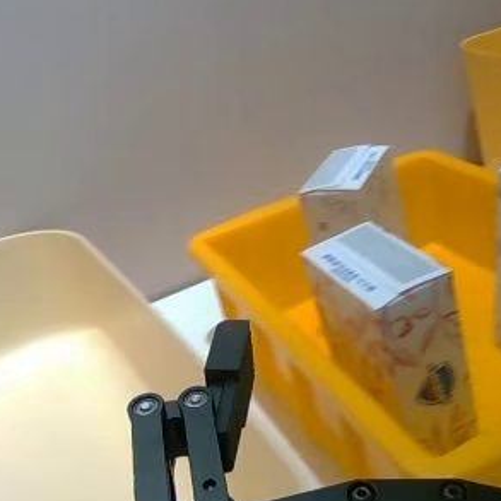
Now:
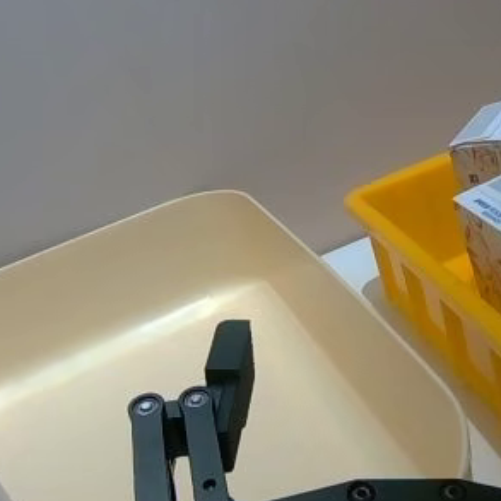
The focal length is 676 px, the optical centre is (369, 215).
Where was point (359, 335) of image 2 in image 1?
hidden
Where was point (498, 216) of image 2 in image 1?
[348, 274]
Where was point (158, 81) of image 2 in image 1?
out of view
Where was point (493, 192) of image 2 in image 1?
[343, 247]
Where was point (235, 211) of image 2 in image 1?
[65, 253]
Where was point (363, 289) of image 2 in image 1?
[207, 336]
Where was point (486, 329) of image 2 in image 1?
[335, 392]
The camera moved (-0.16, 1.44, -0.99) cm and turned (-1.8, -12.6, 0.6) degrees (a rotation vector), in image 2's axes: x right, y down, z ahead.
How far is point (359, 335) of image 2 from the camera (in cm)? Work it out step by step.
Same point in image 1: hidden, so can't triangulate
Depth ≈ 29.8 cm
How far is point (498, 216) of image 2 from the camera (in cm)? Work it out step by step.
Same point in image 1: (348, 274)
Lens distortion: small
Corrected for the turn = (348, 274) rotated by (1.8, 12.6, -0.6) degrees = (499, 253)
Parallax in y = 253 − 216 = 37 px
Pixels from centre = 253 − 215 = 38 px
Depth = (focal length × move down − pixels from centre × move ahead) ÷ parallax = (676 × 1.44 − 38 × (-0.99)) ÷ 37 = (973.44 − (-37.62)) ÷ 37 = 1011.06 ÷ 37 = 27.3 cm
